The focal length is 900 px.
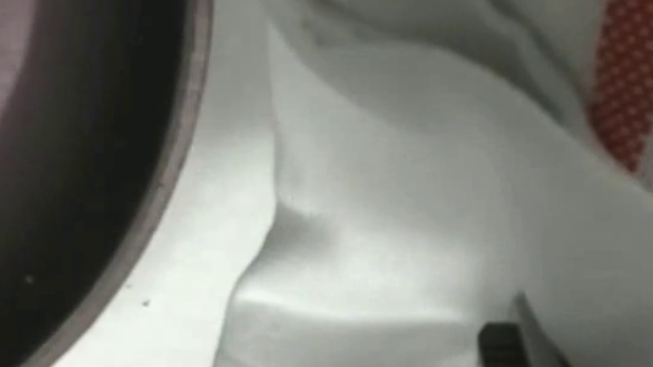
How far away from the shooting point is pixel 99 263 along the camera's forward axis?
0.793ft

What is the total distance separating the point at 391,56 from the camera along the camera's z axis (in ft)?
0.482

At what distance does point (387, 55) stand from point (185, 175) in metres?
0.161

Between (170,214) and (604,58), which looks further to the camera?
(170,214)

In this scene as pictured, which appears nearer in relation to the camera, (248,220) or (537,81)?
(537,81)

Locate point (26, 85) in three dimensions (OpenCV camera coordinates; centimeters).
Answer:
(-8.4, -2.7, 27.0)

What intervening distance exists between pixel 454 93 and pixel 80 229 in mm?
143

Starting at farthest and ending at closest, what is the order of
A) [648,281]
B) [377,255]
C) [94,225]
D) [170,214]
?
[170,214]
[94,225]
[377,255]
[648,281]

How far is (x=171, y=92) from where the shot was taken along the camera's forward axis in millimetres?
224

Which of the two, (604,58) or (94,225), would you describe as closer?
(604,58)

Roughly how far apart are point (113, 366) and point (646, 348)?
238mm

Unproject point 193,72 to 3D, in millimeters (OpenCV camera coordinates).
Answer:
(-31, -26, 219)

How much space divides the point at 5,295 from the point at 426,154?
0.528ft

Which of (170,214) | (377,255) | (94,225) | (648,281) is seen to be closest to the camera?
(648,281)

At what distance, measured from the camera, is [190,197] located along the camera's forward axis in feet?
0.985

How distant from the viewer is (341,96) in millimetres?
153

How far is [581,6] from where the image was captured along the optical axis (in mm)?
144

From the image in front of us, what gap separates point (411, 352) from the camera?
0.159 m

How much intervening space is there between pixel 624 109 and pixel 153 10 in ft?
0.422

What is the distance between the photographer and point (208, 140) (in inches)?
11.56

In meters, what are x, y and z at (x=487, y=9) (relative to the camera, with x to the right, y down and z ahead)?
(0.026, -0.028, 0.146)

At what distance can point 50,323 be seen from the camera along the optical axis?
246 mm
